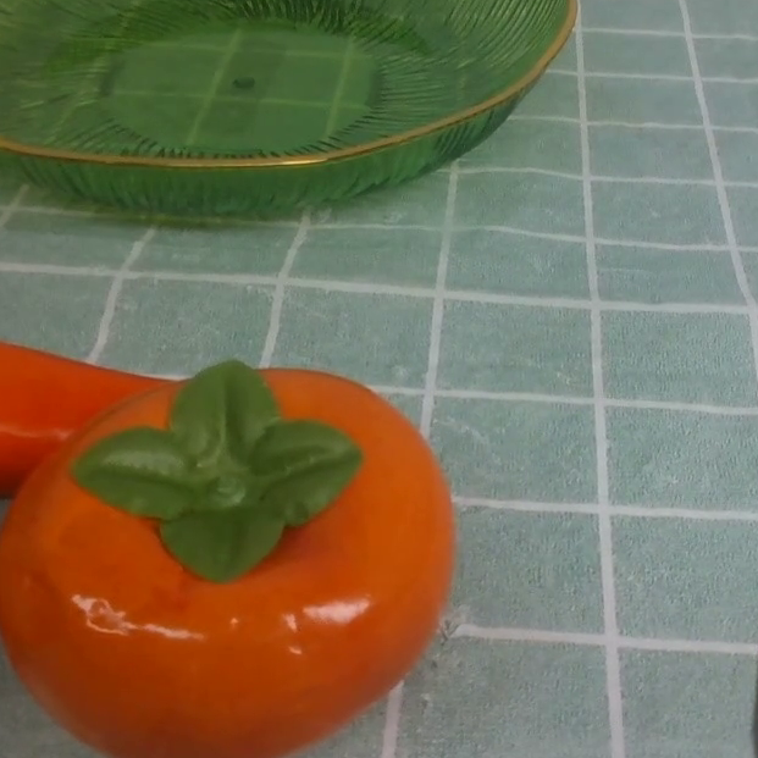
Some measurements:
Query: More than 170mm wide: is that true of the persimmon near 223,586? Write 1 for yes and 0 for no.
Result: 0
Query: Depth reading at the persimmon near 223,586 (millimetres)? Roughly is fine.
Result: 194mm
